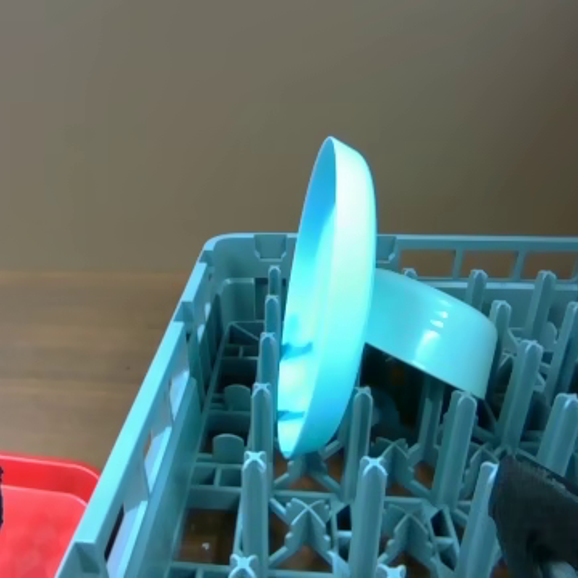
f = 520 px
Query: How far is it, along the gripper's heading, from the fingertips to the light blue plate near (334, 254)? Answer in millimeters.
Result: 140
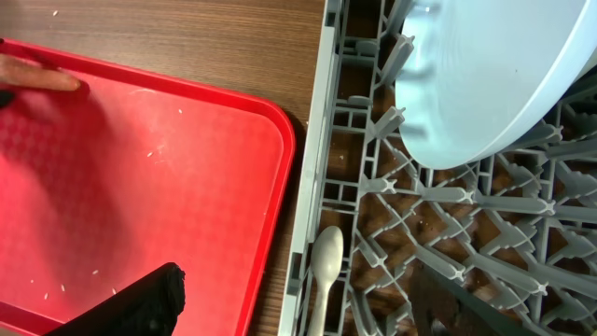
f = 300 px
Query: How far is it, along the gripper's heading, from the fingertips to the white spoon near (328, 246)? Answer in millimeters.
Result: 145
